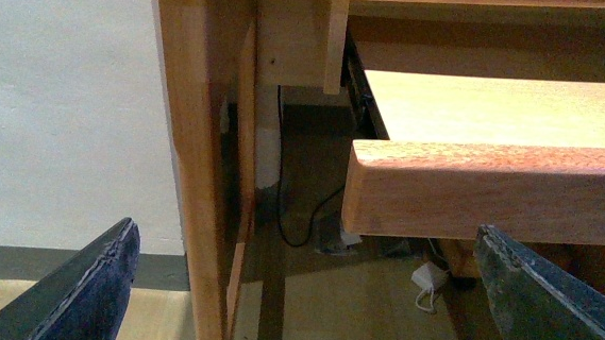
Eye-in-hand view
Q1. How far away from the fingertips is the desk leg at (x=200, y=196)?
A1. 33.8 cm in a straight line.

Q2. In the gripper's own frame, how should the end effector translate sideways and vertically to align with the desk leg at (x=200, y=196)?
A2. Go 7.7 cm left and 18.7 cm down.

